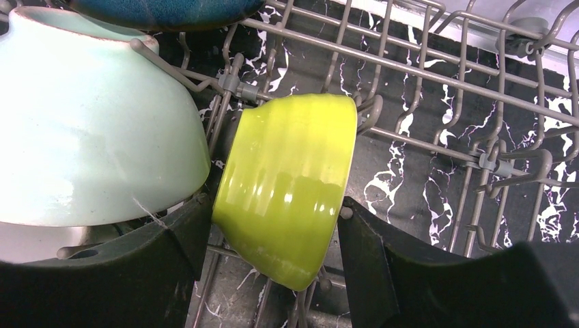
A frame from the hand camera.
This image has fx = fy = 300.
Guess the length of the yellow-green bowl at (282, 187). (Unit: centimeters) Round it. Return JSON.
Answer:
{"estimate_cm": 8}
